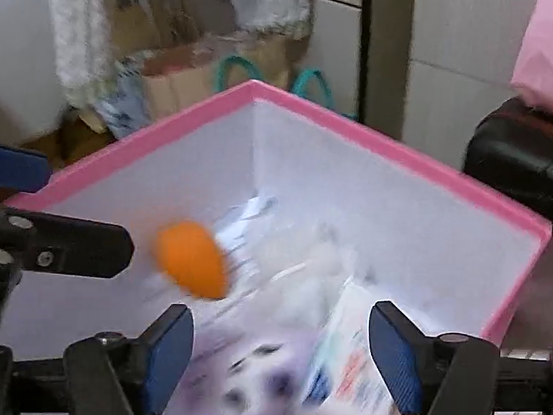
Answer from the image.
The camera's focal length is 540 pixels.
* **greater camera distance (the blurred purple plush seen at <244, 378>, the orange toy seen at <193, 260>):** orange toy
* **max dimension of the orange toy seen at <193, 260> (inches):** 2
